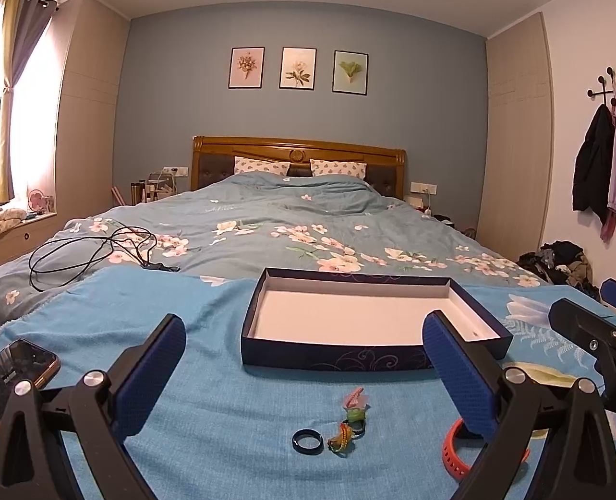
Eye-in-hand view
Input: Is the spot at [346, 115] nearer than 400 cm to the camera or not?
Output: Yes
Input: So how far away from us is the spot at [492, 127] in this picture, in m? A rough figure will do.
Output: Roughly 2.17 m.
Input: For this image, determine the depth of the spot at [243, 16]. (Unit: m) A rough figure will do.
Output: The depth is 2.00 m.
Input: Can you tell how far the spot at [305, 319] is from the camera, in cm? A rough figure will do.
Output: 36 cm or so.
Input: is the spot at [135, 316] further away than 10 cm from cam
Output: Yes
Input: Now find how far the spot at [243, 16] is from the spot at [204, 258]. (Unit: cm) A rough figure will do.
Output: They're about 252 cm apart.
